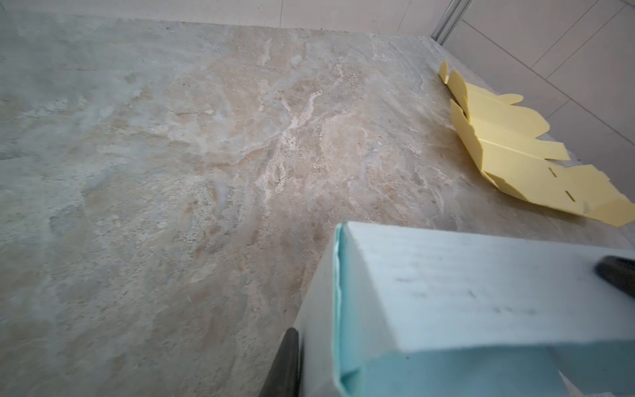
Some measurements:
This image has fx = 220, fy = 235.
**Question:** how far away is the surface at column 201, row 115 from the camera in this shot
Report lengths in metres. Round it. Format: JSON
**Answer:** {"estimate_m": 0.22}

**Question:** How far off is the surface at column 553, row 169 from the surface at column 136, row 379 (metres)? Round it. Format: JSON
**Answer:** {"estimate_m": 0.57}

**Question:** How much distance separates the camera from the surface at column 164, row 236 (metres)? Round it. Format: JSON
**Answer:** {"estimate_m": 0.15}

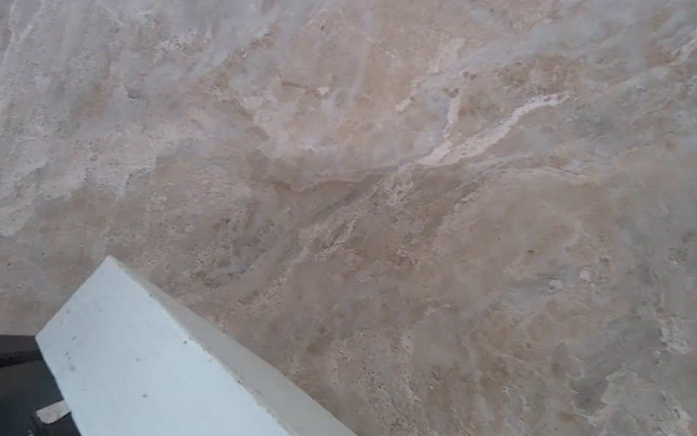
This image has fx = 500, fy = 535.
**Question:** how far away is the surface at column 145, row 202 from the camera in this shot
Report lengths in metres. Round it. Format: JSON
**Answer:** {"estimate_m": 0.34}

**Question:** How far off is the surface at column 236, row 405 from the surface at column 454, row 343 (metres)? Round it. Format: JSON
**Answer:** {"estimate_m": 0.19}

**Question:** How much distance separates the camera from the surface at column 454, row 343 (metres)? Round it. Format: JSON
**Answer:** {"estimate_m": 0.27}

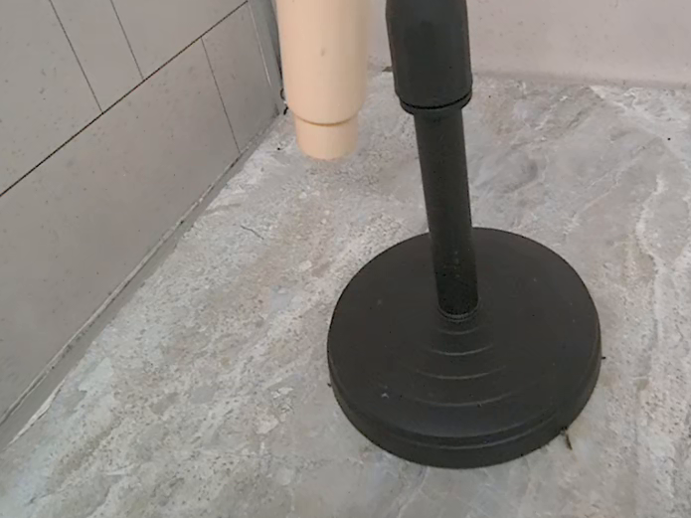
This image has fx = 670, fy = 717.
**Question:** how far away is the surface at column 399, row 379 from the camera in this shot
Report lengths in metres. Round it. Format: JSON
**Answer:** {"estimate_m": 0.25}

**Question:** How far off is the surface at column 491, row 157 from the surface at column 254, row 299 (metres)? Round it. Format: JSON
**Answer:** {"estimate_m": 0.15}

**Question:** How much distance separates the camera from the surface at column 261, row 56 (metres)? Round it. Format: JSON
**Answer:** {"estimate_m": 0.52}

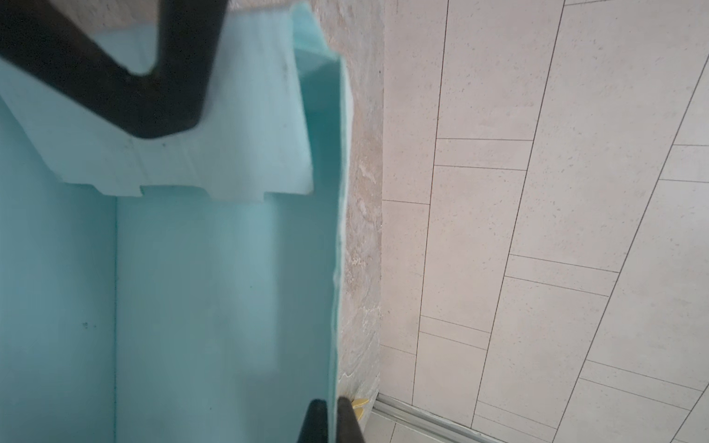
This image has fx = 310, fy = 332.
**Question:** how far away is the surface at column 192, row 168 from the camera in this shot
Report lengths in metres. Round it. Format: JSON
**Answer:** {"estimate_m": 0.08}

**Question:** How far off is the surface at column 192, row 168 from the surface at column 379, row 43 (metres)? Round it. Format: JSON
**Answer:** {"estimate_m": 0.38}

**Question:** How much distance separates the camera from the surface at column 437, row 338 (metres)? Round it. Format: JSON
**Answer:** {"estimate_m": 0.62}

